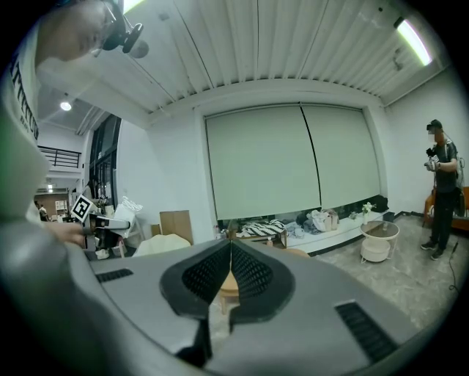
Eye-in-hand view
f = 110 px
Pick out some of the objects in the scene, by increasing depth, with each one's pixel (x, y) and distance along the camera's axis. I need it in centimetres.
- black and white striped cloth: [273, 227], 119.1 cm
- pile of clothes: [315, 222], 143.6 cm
- white roller blind: [262, 160], 169.0 cm

